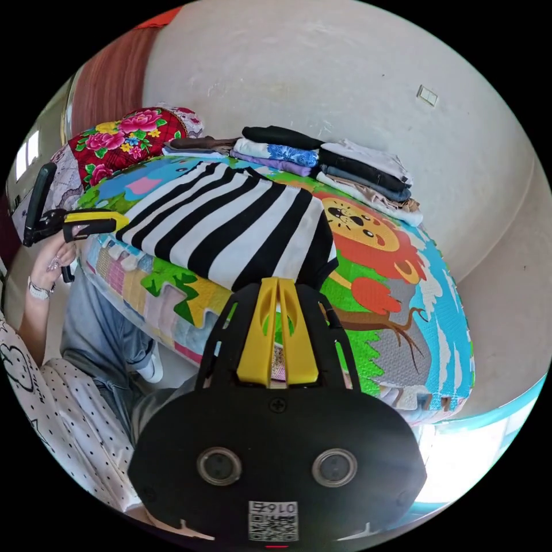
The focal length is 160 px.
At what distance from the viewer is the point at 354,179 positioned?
674mm

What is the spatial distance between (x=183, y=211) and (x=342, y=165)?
75.5cm

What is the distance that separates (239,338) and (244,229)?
294mm

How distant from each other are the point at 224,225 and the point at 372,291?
0.354 meters

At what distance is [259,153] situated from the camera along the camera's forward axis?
72.8 cm

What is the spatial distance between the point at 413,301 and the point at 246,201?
50.8 cm

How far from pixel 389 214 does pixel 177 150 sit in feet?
4.512

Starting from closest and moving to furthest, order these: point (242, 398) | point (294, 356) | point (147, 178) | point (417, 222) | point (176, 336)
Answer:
1. point (242, 398)
2. point (294, 356)
3. point (176, 336)
4. point (147, 178)
5. point (417, 222)

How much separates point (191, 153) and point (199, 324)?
111.9 centimetres

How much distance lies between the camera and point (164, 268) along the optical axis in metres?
0.279

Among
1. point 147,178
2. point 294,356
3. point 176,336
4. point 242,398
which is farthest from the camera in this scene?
point 147,178

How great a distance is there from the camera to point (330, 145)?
2.092ft

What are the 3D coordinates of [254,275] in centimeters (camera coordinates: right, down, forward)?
(-3.9, -1.2, 27.0)

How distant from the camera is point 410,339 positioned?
0.265m

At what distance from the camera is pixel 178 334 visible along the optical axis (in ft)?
0.892

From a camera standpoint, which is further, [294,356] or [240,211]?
[240,211]

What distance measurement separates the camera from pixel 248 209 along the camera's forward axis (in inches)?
14.54

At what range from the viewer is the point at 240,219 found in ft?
1.125

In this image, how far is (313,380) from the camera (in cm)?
6.0

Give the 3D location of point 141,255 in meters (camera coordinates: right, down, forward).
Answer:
(-0.315, -0.061, 0.293)

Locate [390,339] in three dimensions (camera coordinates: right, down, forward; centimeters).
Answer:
(22.2, 11.2, 26.2)

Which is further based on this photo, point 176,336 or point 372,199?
point 372,199

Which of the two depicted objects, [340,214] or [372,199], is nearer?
[340,214]
